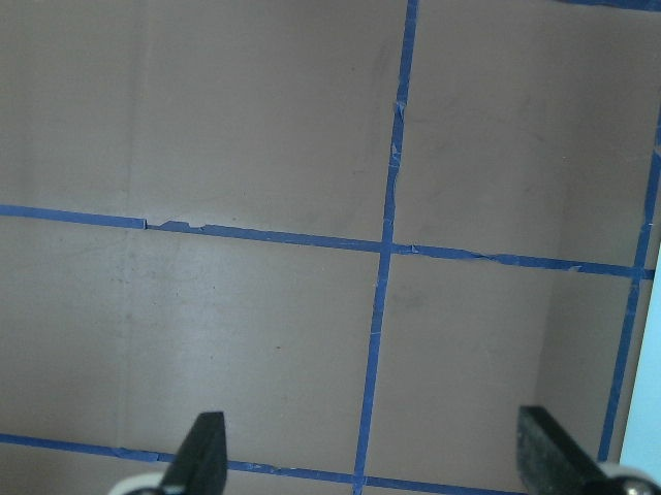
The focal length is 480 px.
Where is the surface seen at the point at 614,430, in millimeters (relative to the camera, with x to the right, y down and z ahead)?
(278, 181, 472)

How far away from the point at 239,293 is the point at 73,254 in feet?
0.55

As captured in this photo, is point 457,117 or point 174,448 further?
point 174,448

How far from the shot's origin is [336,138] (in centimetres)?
44.7

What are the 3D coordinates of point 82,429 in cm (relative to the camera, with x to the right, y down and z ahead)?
(-25.8, 18.8, 49.4)

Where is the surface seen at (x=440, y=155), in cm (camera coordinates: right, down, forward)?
(10.0, -8.6, 44.5)

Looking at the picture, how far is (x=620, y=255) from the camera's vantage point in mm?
451

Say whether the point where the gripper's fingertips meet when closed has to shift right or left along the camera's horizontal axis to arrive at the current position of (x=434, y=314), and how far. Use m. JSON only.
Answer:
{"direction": "right", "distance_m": 0.086}

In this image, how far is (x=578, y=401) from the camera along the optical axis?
0.47 meters

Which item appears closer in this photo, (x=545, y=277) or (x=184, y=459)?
(x=184, y=459)

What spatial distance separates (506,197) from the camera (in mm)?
448

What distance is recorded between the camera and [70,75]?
1.473 ft

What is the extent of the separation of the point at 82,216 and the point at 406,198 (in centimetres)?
31.3

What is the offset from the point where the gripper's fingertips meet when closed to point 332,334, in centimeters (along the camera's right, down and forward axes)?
(-1.2, 2.8, 31.1)

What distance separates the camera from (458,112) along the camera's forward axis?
1.442 ft

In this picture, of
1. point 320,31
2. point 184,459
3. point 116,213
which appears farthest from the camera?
point 116,213

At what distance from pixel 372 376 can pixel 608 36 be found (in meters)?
0.38

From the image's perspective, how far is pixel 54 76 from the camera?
45.0 centimetres

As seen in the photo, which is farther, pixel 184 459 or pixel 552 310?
pixel 552 310

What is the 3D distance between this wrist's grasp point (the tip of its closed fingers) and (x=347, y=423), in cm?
34.3

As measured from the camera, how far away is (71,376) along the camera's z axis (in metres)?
0.49

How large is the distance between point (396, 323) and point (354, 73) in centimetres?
23.8

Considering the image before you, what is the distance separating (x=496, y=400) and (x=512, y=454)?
60 mm

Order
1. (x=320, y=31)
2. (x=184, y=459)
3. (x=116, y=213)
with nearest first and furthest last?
(x=184, y=459), (x=320, y=31), (x=116, y=213)

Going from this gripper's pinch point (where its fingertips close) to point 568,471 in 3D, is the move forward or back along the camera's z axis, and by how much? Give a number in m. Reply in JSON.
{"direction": "back", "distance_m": 0.047}

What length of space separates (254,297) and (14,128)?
280 millimetres

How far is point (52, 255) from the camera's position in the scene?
0.47 metres
